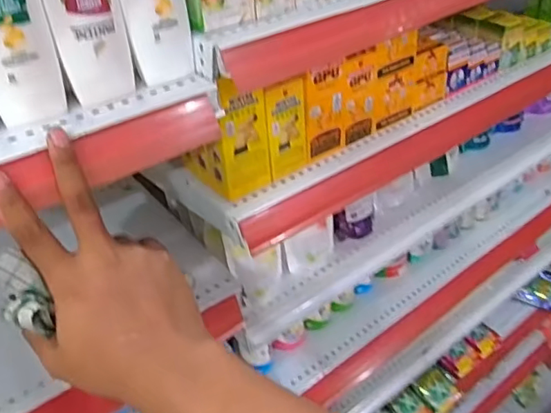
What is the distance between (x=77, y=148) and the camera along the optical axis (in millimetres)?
399

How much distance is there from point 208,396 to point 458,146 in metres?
0.665

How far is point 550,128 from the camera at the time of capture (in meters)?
1.005

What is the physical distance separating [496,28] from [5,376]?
71.7 cm

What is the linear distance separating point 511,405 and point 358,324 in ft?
3.370

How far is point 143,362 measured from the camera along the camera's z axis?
347mm

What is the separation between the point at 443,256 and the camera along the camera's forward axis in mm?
953

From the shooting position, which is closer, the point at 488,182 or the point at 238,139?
the point at 238,139

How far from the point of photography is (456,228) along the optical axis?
956mm

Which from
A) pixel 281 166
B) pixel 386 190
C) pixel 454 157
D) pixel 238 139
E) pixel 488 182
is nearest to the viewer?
pixel 238 139

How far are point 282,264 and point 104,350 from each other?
14.83 inches

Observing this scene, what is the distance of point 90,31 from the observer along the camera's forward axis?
1.300 feet

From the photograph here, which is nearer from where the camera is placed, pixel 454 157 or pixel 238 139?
pixel 238 139

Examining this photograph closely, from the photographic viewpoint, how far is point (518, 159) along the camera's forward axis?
3.268ft

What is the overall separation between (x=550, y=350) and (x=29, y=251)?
1426mm

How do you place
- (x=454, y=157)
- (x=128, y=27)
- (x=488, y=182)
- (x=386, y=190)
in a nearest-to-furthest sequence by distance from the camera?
(x=128, y=27), (x=386, y=190), (x=454, y=157), (x=488, y=182)

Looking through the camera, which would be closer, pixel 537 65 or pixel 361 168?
pixel 361 168

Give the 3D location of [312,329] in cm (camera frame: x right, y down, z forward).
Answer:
(5.6, 17.9, 81.9)

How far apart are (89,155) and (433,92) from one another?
459 mm

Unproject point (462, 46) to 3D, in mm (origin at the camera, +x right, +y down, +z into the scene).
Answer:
(246, -210, 680)

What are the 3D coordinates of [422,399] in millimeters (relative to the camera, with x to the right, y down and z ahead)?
(291, 378, 1105)

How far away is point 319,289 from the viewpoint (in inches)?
28.28

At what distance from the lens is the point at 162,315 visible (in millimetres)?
363
